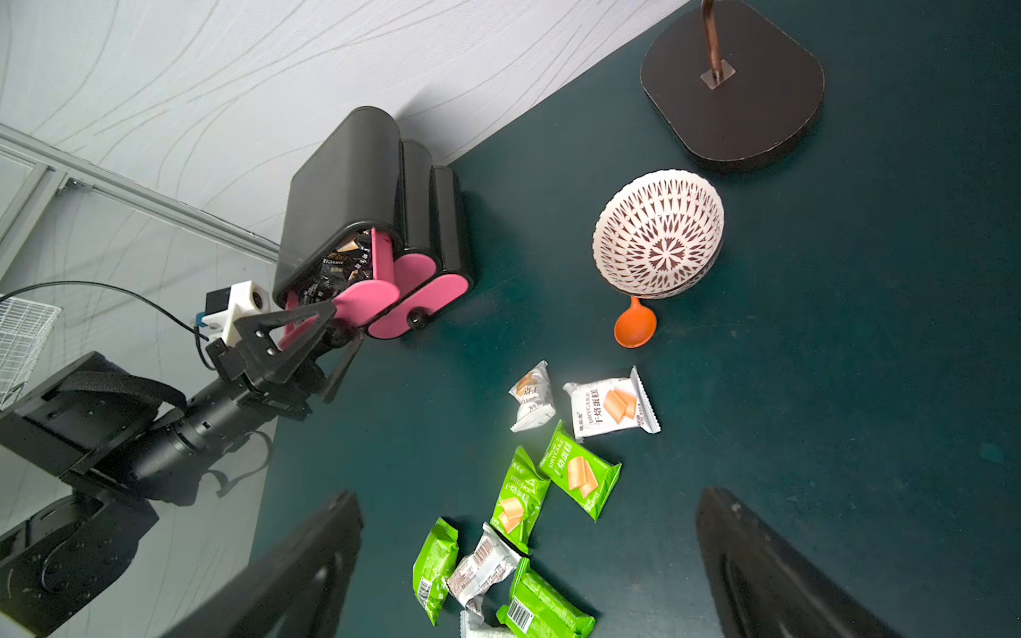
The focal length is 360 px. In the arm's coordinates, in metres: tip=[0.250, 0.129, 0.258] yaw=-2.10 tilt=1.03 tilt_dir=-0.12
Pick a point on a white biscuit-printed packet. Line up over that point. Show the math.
White biscuit-printed packet: at (611, 404)
Spot straight below the gripper: (696, 503)
Error right in the picture: about -0.058 m
Error up in the picture: about 0.078 m
Picture right, in the arm's axes = (cos(yaw), sin(yaw)) = (cos(-2.10), sin(-2.10)) = (-0.505, -0.863)
Picture up, in the arm's axes = (-sin(yaw), cos(yaw)) = (0.863, -0.505)
Move = error right * picture right + error up * picture up = -0.058 * (-0.505, -0.863) + 0.078 * (0.863, -0.505) = (0.097, 0.011) m
New position = tip + move = (0.250, 0.129) + (0.097, 0.011) = (0.347, 0.140) m
Distance to move = sqrt(0.097^2 + 0.011^2) = 0.098 m
Lined up before moving (within 0.02 m)? 0.098 >= 0.02, so no
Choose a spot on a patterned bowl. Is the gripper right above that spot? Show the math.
Patterned bowl: at (657, 237)
Spot straight below the gripper: (696, 503)
Error right in the picture: about 0.009 m, after correcting for the viewing angle (in raw pixels, the point is left of the landing spot)
Error up in the picture: about 0.223 m
Picture right, in the arm's axes = (cos(yaw), sin(yaw)) = (cos(-2.10), sin(-2.10)) = (-0.505, -0.863)
Picture up, in the arm's axes = (-sin(yaw), cos(yaw)) = (0.863, -0.505)
Move = error right * picture right + error up * picture up = 0.009 * (-0.505, -0.863) + 0.223 * (0.863, -0.505) = (0.188, -0.120) m
New position = tip + move = (0.250, 0.129) + (0.188, -0.120) = (0.438, 0.009) m
Distance to move = sqrt(0.188^2 + (-0.120)^2) = 0.223 m
Lined up (within 0.02 m)? 0.223 >= 0.02, so no
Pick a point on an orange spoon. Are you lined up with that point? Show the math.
Orange spoon: at (636, 324)
Spot straight below the gripper: (696, 503)
Error right in the picture: about -0.027 m
Error up in the picture: about 0.149 m
Picture right, in the arm's axes = (cos(yaw), sin(yaw)) = (cos(-2.10), sin(-2.10)) = (-0.505, -0.863)
Picture up, in the arm's axes = (-sin(yaw), cos(yaw)) = (0.863, -0.505)
Move = error right * picture right + error up * picture up = -0.027 * (-0.505, -0.863) + 0.149 * (0.863, -0.505) = (0.142, -0.052) m
New position = tip + move = (0.250, 0.129) + (0.142, -0.052) = (0.392, 0.077) m
Distance to move = sqrt(0.142^2 + (-0.052)^2) = 0.151 m
Lined up (within 0.02 m)? 0.151 >= 0.02, so no
